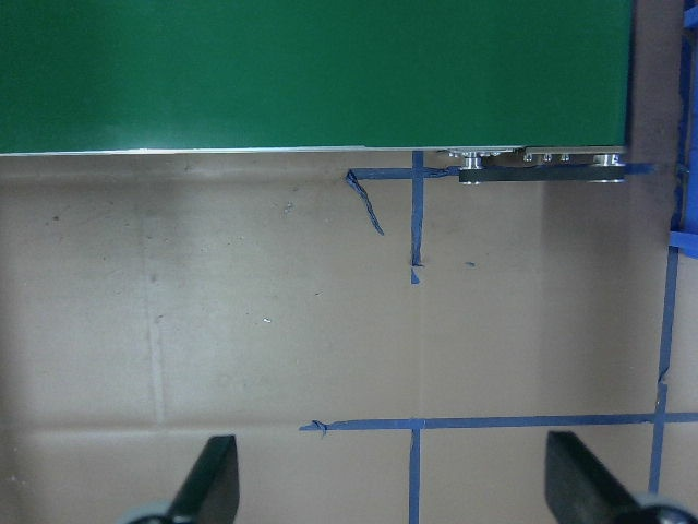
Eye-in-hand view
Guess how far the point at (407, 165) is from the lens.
Roughly 45.7cm
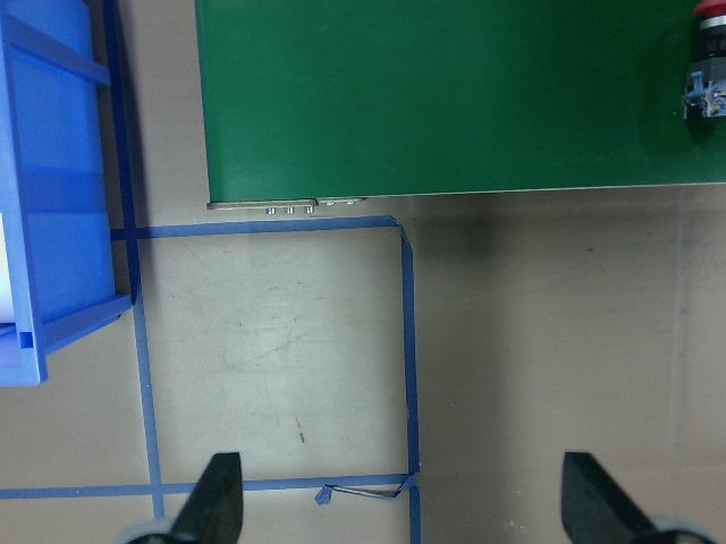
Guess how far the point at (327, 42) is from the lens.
Roughly 37.1cm
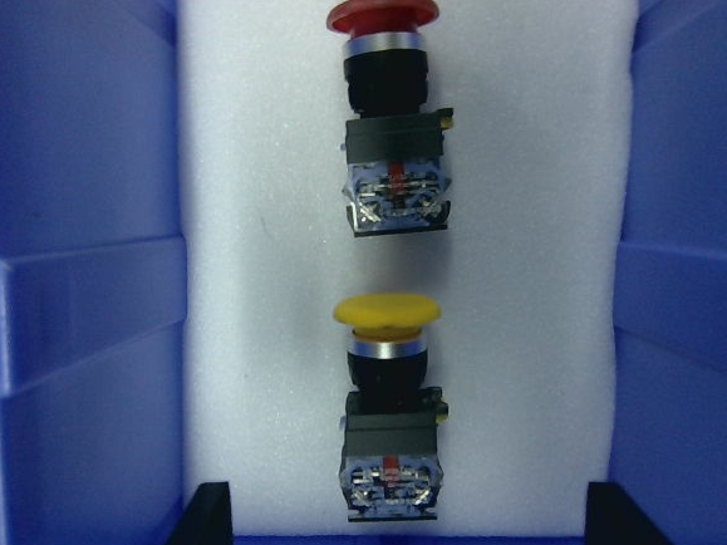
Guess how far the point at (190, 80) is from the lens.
Roughly 22.3cm
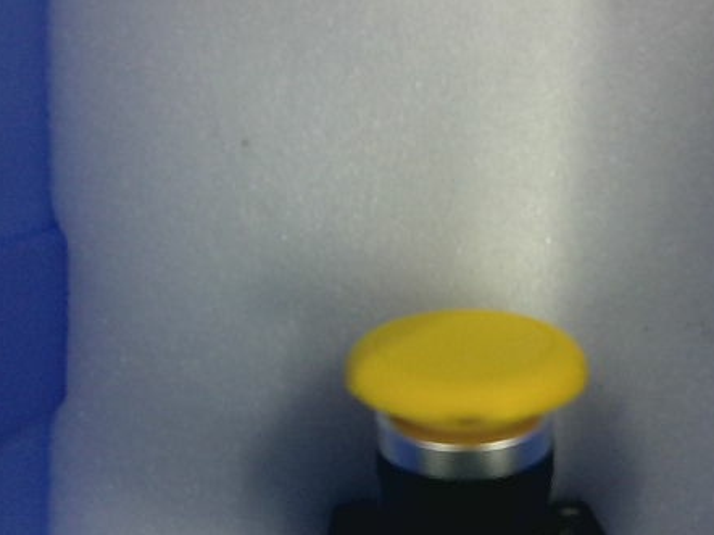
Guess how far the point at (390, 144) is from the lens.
Roughly 13.6cm
